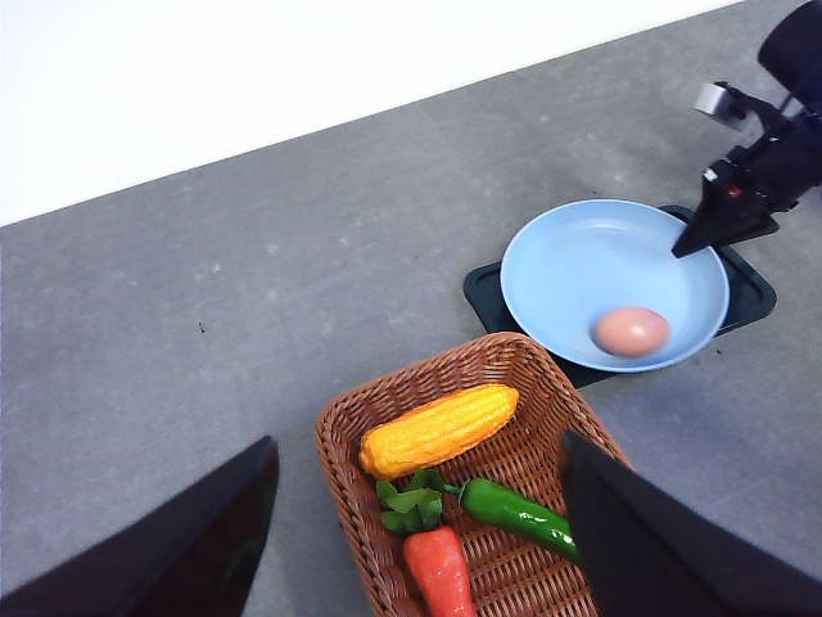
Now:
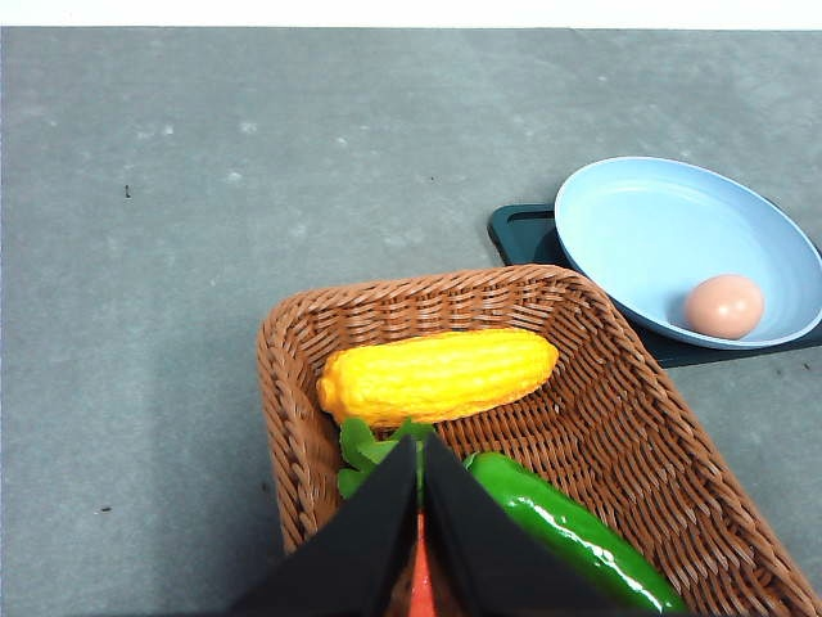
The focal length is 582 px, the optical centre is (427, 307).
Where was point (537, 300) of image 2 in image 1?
[497, 358]
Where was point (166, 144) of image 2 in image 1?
[218, 280]
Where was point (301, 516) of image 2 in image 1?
[362, 547]
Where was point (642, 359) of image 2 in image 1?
[568, 393]
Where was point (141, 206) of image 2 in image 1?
[214, 337]
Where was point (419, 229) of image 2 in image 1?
[413, 305]
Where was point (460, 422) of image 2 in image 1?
[457, 458]
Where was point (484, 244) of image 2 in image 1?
[463, 305]
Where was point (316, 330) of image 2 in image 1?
[351, 419]
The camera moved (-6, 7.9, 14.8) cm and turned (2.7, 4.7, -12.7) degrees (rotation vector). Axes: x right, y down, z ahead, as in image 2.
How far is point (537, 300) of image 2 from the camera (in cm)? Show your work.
Same point in image 1: (497, 358)
Lens distortion: small
With the camera's turn undone = (497, 358) rotated by (-2.7, -4.7, 12.7) degrees = (434, 394)
Disparity in x = 434 - 537 = -103 px
Pixels from centre = 434 - 427 = 7 px
Depth = (focal length * move right - pixels from centre * move ahead) / disparity = (582 * (-6) - 7 * 14.8) / (-103) = (-3492 - 103.6) / (-103) = -3595.6 / (-103) = 34.9 cm
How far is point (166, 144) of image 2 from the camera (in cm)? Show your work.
Same point in image 1: (218, 280)
Lens distortion: small
With the camera's turn undone = (218, 280) rotated by (-2.7, -4.7, 12.7) degrees = (172, 255)
Disparity in y = 255 - 144 = 111 px
Pixels from centre = 255 - 307 = -52 px
Depth = (focal length * move down - pixels from centre * move ahead) / disparity = (582 * 7.9 - (-52) * 14.8) / 111 = (4597.8 - (-769.6)) / 111 = 5367.4 / 111 = 48.4 cm
